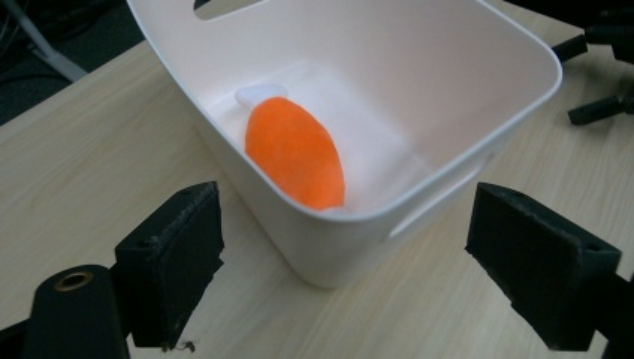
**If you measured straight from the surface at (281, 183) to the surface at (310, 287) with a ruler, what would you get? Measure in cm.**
8.7cm

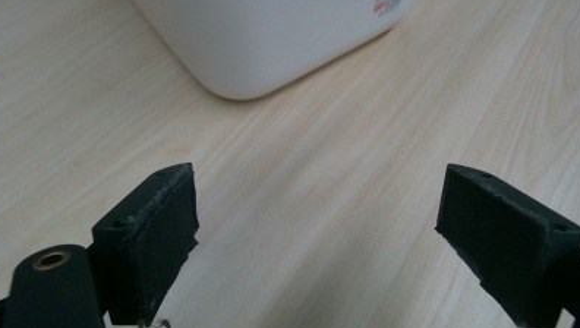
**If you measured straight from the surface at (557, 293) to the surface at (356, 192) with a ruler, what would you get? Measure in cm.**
11.2cm

